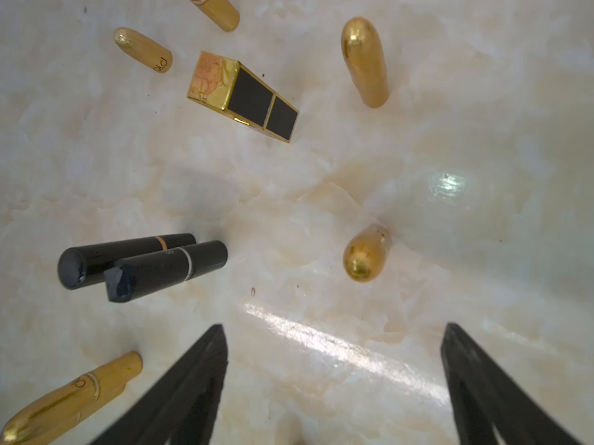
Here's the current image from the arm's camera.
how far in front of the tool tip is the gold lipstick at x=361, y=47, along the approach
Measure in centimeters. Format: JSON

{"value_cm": 7.2}

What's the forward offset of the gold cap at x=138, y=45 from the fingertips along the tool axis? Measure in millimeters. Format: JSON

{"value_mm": 162}

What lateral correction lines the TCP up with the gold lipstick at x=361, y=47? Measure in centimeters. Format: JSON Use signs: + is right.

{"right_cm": 1.1}

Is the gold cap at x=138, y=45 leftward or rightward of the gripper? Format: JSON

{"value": "left"}

